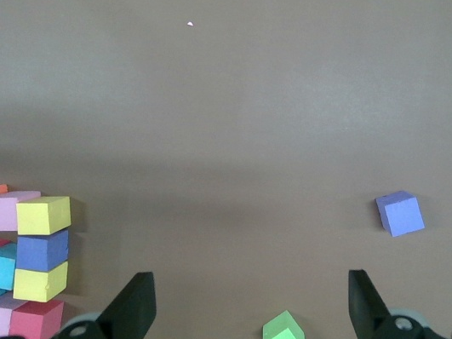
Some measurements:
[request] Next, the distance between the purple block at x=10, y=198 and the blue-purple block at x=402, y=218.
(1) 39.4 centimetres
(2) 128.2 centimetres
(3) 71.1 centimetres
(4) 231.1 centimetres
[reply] (3)
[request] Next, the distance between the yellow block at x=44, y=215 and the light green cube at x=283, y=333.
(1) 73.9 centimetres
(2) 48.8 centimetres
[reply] (2)
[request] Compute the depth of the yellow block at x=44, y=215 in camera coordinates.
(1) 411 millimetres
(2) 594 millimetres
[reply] (2)
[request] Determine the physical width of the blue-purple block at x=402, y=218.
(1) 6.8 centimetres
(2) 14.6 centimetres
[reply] (1)
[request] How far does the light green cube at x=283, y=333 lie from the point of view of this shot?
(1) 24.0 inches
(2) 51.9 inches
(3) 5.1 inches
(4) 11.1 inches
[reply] (1)
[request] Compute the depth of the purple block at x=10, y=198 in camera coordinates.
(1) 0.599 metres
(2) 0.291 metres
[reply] (1)
